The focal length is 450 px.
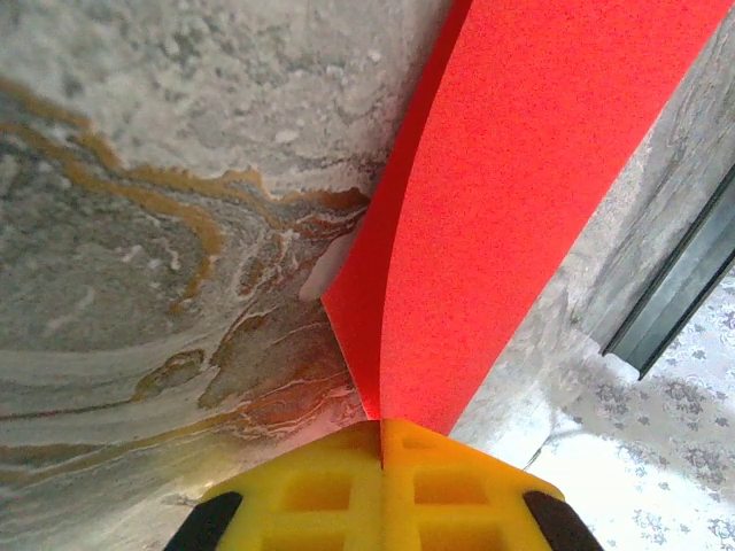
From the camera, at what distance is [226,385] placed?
0.074 m

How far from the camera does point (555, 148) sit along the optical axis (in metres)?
0.093

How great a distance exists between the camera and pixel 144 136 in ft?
0.142

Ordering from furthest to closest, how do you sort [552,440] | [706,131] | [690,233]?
[552,440] > [690,233] > [706,131]

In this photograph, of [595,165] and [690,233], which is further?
[690,233]

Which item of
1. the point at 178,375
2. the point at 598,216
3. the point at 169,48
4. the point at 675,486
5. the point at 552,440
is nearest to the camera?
the point at 169,48

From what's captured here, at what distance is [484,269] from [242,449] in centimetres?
6.3

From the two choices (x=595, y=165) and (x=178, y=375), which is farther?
(x=595, y=165)

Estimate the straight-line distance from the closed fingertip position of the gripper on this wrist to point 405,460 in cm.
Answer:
2.3

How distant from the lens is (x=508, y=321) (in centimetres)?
13.7

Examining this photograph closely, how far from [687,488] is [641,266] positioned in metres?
0.431

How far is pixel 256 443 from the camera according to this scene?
90 mm

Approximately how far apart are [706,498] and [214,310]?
28.40 inches

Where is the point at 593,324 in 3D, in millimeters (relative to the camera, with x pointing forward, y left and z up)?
(315, -155, -34)

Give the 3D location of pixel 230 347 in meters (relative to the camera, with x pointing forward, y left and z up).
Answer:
(0.069, 0.022, -0.011)

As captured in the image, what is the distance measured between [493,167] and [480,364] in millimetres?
76

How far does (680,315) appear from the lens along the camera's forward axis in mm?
417

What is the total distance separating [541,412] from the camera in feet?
1.312

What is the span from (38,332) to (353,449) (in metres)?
0.049

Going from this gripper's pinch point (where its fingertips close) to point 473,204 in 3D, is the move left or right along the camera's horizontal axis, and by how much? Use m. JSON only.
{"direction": "right", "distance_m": 0.017}

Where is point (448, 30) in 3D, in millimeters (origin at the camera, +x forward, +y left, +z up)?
(61, -10, 33)

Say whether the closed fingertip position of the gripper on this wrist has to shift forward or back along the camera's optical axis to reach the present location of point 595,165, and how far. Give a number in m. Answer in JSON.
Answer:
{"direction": "forward", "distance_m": 0.024}

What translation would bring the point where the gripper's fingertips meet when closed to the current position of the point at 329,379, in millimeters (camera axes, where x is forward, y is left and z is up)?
(3, 11, 13)

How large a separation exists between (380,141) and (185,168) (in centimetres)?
2.9

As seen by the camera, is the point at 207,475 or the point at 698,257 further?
the point at 698,257

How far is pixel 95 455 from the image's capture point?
6.2cm

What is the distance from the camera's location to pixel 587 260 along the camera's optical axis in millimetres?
196
